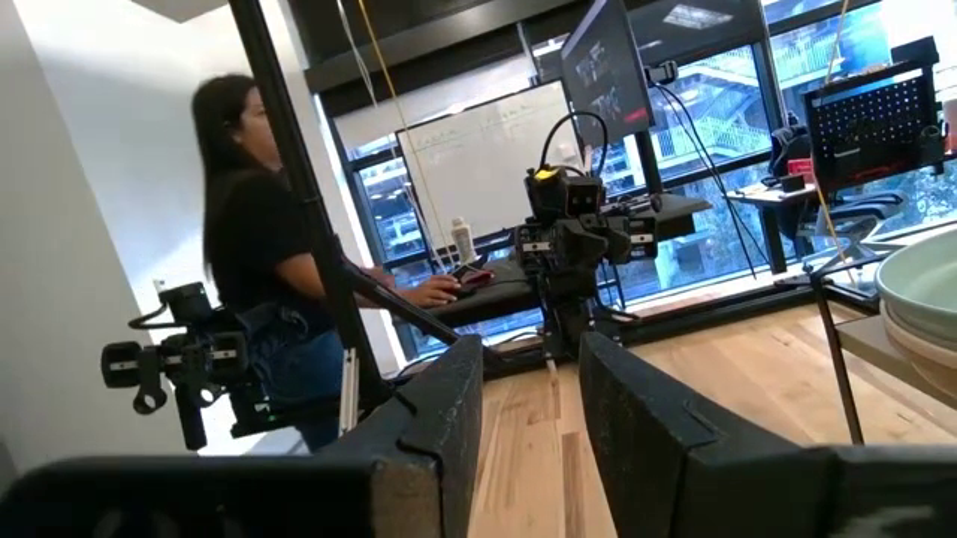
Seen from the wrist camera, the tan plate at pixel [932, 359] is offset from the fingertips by 17.1 cm to the right.
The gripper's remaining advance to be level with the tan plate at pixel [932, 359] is 7.6 cm.
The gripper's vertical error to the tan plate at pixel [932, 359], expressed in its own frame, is 4.8 cm down.
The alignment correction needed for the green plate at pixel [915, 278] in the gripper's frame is 20.9 cm to the right and 3.5 cm down.
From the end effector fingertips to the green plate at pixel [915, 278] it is 25.1 cm.
